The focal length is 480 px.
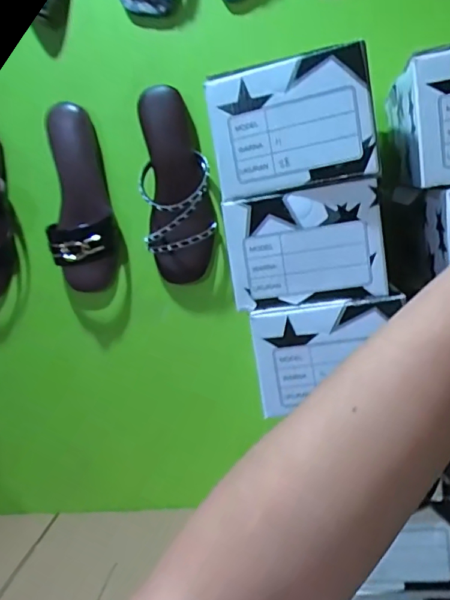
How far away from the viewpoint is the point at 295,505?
0.646 ft

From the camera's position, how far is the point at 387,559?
16.62 inches

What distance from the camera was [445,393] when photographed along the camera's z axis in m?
0.202

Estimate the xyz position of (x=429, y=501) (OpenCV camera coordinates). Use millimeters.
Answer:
(174, 172, 409)

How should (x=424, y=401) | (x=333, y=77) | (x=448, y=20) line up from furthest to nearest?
(x=448, y=20) → (x=333, y=77) → (x=424, y=401)

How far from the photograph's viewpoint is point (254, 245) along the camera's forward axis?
1.240 feet

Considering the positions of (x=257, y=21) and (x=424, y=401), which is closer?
(x=424, y=401)

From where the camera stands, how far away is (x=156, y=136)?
1.989 feet

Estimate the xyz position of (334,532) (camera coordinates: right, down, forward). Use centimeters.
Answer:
(4.5, 9.5, 19.6)

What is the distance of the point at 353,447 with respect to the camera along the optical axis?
0.663 feet

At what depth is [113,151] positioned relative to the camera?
67.1cm

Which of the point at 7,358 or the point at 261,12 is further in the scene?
the point at 7,358

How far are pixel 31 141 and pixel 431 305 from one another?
67.7cm

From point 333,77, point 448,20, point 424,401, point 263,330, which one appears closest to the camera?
point 424,401

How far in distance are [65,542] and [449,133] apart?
0.752m

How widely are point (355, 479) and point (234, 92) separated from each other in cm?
28.2

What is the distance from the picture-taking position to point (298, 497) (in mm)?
198

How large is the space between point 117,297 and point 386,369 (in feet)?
1.729

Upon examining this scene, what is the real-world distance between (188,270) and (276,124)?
1.091 feet

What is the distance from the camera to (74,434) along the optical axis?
0.978m

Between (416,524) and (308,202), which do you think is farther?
(416,524)

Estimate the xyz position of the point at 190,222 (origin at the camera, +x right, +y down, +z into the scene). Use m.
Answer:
(-0.044, -0.098, 0.611)

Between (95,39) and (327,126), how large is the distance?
0.435 m
